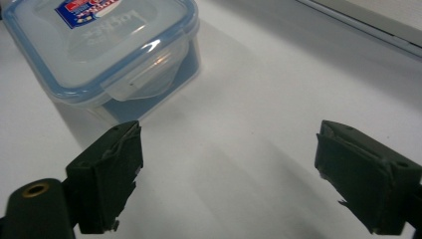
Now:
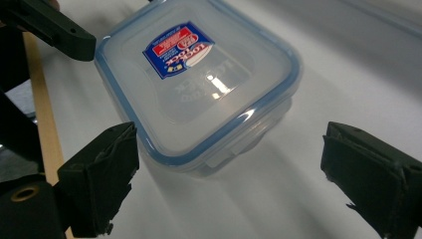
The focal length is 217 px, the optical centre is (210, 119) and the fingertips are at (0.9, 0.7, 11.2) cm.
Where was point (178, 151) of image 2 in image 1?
[80, 83]
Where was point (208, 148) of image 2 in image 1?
[109, 77]
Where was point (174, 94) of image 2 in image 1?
[81, 39]
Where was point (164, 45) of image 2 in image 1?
[77, 2]
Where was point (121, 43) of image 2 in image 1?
[34, 3]
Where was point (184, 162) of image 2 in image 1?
[82, 89]
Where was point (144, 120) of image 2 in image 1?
[50, 64]
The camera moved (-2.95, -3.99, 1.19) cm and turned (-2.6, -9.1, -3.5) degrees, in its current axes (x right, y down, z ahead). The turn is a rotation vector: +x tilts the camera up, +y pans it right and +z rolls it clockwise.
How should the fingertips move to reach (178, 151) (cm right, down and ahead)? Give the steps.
Match in image 1: (80, 83)
Lens distortion: small
Corrected for the turn = (80, 83) rotated by (2.6, 9.1, 3.5) degrees = (125, 70)
Shift in y = 70 - 151 = -81 px
Pixels from centre = 70 - 119 = -49 px
Depth = (focal length * move down - pixels from centre * move ahead) / shift = (217 * (-3.99) - (-49) * 1.19) / (-81) = (-865.83 - (-58.31)) / (-81) = -807.52 / (-81) = 10.0 cm
Right of the camera = (x - centre x) * depth / focal length = (178 - 210) * 10.0 / 217 = -1.5 cm
Down from the camera = (y - centre y) * depth / focal length = (151 - 119) * 10.0 / 217 = 1.5 cm
Offset = (right, down, depth) - fingertips = (-1.5, 1.5, 10.0) - (0.9, 0.7, 11.2) = (-2.4, 0.8, -1.2) cm
Would the fingertips close on that exact spot? maybe
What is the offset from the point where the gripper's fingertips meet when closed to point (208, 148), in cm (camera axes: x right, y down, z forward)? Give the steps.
Match in image 1: (109, 77)
Lens distortion: small
Corrected for the turn = (109, 77) rotated by (2.6, 9.1, 3.5) degrees = (150, 65)
Shift in y = 65 - 148 = -83 px
Pixels from centre = 65 - 119 = -54 px
Depth = (focal length * move down - pixels from centre * move ahead) / shift = (217 * (-3.99) - (-54) * 1.19) / (-83) = (-865.83 - (-64.26)) / (-83) = -801.57 / (-83) = 9.7 cm
Right of the camera = (x - centre x) * depth / focal length = (208 - 210) * 9.7 / 217 = -0.1 cm
Down from the camera = (y - centre y) * depth / focal length = (148 - 119) * 9.7 / 217 = 1.3 cm
Offset = (right, down, depth) - fingertips = (-0.1, 1.3, 9.7) - (0.9, 0.7, 11.2) = (-1.0, 0.6, -1.5) cm
Would the fingertips close on that exact spot? yes
